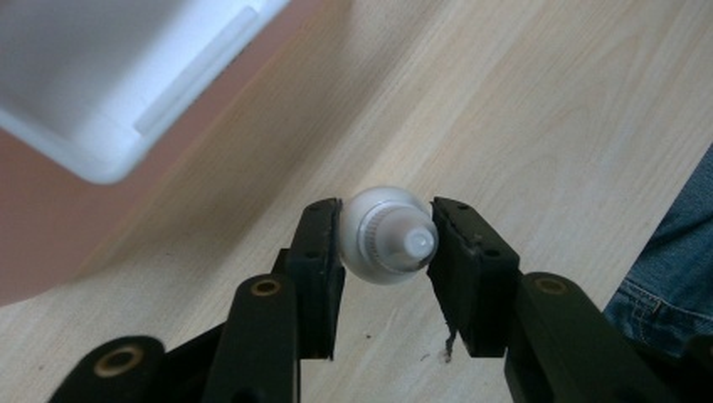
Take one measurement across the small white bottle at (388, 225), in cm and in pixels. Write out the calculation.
Real size ≈ 2.5 cm
Endpoints: (388, 187), (388, 282)
Size in the image = 282 - 187 = 95 px
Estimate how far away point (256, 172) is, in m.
0.155
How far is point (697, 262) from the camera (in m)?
0.234
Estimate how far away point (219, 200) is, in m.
0.154
